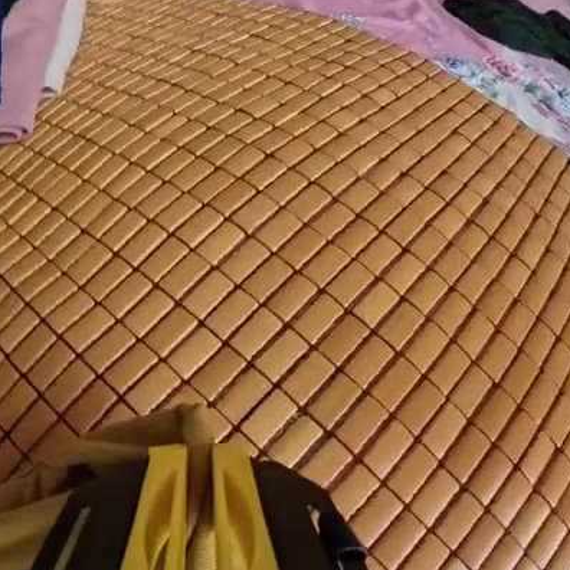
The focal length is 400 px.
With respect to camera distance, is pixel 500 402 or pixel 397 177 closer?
pixel 500 402

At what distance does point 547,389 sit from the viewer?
307 millimetres

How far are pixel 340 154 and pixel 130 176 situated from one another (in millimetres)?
203

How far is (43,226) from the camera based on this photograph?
353mm

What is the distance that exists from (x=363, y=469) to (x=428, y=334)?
0.121m

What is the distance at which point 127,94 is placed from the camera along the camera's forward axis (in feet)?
1.541

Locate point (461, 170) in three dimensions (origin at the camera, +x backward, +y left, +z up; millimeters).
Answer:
(-431, -188, 132)

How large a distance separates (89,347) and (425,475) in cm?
26.8

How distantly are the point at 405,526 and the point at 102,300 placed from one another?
288 mm

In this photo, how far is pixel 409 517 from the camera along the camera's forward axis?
242 mm

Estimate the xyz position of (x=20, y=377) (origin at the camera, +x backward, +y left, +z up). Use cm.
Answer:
(-26.6, 20.6, -6.0)

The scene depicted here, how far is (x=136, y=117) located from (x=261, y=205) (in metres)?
0.198

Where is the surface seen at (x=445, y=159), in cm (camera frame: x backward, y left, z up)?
(-43.7, -17.3, 14.5)

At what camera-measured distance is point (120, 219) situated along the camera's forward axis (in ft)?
1.162

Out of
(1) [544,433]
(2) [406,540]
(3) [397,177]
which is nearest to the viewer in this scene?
(2) [406,540]

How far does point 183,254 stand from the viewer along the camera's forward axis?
33.5cm

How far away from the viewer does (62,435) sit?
0.245m

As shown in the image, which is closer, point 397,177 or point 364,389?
point 364,389

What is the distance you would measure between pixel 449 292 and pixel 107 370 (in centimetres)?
28.5

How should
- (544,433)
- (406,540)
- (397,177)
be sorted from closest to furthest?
(406,540) → (544,433) → (397,177)

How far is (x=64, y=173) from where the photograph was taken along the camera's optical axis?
391 mm

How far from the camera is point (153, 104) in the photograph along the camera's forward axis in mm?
453

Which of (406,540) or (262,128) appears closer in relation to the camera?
(406,540)
